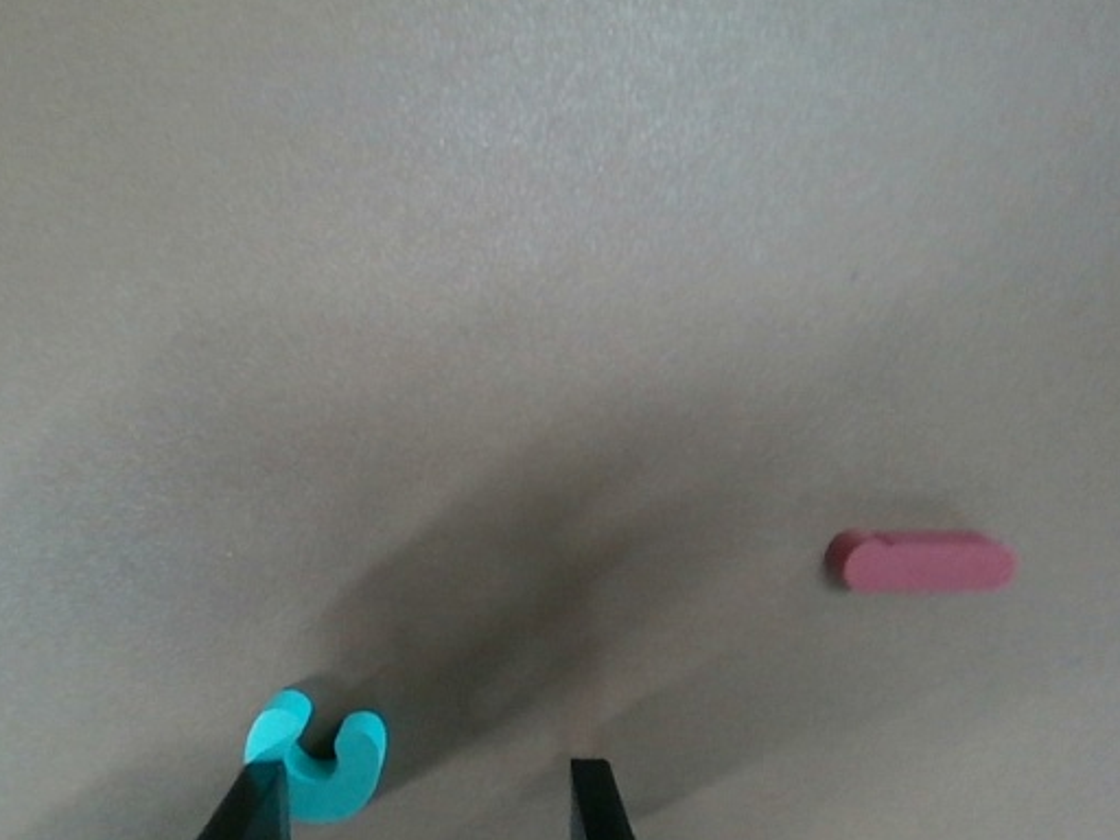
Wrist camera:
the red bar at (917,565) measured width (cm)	1.1
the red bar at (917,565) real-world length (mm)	31
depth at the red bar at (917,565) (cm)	14.2
